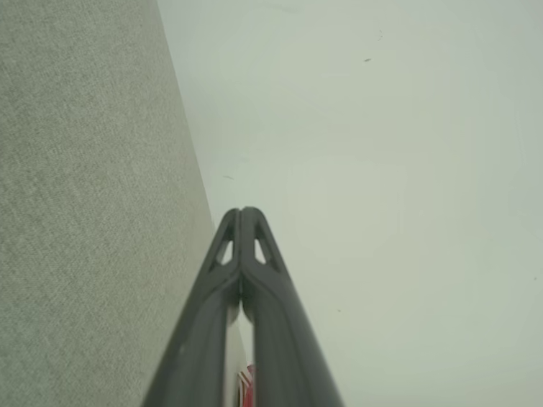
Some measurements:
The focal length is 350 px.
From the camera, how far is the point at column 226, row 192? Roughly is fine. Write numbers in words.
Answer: twenty-four inches
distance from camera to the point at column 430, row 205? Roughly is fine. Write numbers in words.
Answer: twenty-four inches
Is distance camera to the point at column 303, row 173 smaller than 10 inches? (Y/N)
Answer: N
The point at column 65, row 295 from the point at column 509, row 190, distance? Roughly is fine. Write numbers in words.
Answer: twenty-five inches
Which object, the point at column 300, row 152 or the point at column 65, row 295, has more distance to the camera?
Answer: the point at column 300, row 152
